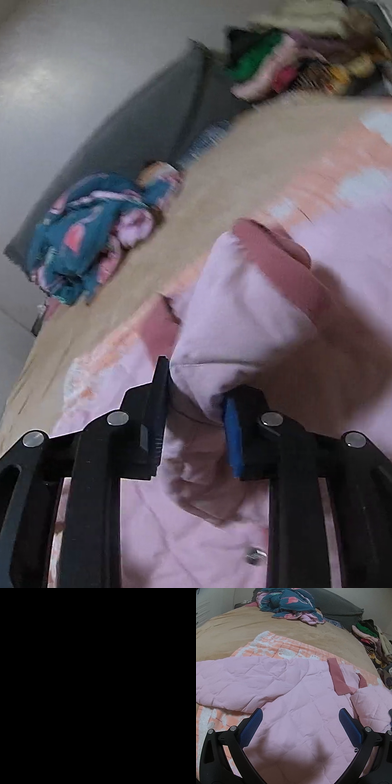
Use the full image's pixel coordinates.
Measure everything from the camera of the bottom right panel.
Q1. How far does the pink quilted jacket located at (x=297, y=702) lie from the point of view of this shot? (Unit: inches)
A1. About 8.7 inches

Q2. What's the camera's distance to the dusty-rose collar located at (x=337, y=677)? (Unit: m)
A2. About 0.306 meters

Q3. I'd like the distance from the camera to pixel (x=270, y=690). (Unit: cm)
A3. About 21.1 centimeters

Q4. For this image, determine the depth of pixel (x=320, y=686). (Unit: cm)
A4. About 27.4 centimeters

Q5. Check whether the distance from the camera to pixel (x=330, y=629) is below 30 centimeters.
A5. Nope

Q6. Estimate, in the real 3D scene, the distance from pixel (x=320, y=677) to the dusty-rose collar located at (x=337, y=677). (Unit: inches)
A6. About 2.8 inches

